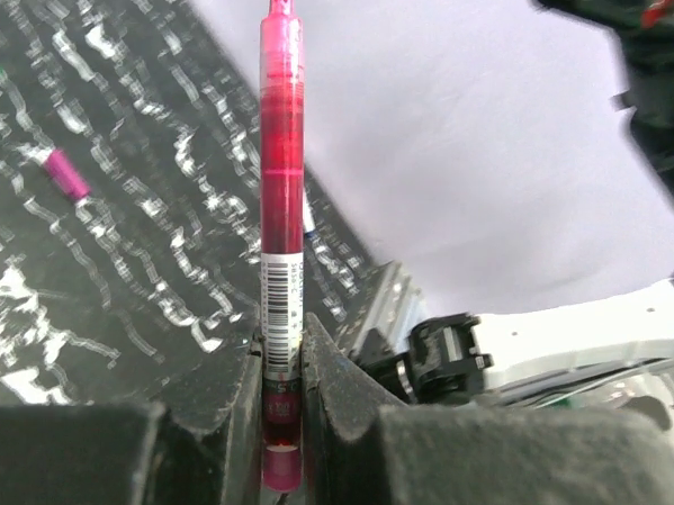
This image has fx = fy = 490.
* **lens-to-point (59, 256) distance:** 338 mm
* **point (640, 305) to point (59, 256) straight line:** 511 mm
* **straight-line distance point (312, 346) to point (284, 408):** 17 mm
* **viewer distance to point (388, 236):** 806 mm
* **estimated 3D distance, point (99, 309) to point (388, 236):** 532 mm
* **sensor-to-point (284, 408) distance:** 111 mm
* **range to point (640, 305):** 482 mm
